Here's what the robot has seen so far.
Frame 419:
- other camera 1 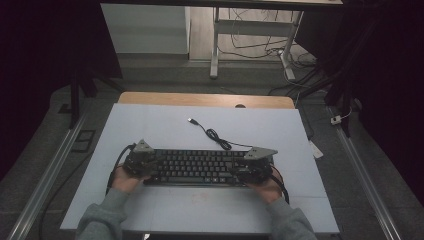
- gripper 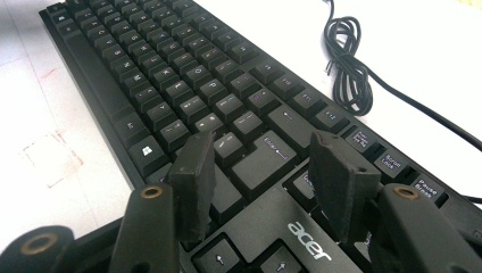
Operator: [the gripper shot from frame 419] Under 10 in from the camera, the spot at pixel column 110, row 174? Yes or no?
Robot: yes
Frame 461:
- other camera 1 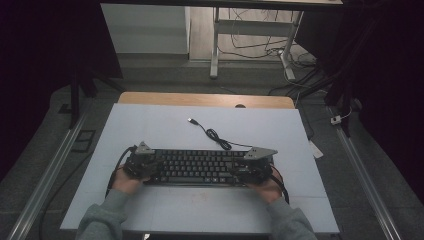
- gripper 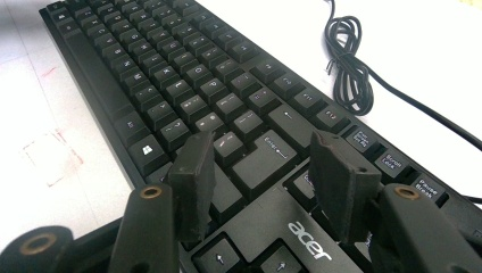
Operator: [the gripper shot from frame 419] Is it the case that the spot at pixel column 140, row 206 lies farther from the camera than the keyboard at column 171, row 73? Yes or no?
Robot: no
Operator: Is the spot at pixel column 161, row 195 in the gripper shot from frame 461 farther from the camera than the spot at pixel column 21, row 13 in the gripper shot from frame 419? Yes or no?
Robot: no
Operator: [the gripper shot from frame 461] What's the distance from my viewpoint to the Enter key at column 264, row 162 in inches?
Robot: 5.2 in
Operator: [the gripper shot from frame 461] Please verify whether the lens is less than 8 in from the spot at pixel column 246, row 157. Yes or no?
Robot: yes
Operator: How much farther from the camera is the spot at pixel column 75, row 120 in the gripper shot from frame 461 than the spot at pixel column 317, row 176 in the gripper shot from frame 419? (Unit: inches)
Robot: 3.6 in
